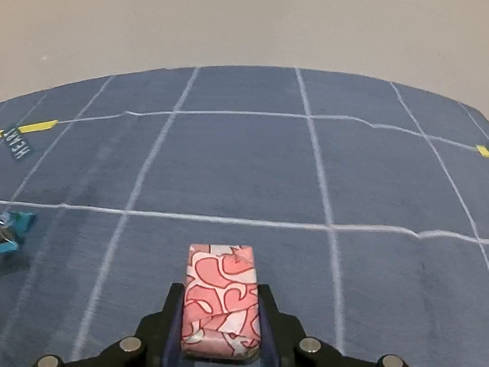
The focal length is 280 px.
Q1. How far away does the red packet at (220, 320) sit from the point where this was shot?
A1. I'd estimate 10.0 centimeters.

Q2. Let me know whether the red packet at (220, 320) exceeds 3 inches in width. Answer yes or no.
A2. No.

